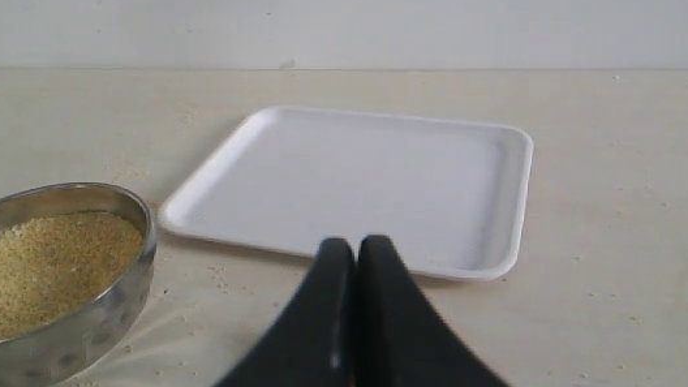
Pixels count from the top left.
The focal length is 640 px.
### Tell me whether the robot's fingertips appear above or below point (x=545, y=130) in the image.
below

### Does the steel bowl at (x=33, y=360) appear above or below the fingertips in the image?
below

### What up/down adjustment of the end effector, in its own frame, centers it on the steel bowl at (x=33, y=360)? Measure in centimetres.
15.1cm down

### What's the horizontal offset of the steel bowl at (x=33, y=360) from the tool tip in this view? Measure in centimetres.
15.6cm left

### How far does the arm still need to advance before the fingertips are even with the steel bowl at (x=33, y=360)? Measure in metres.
~0.153m

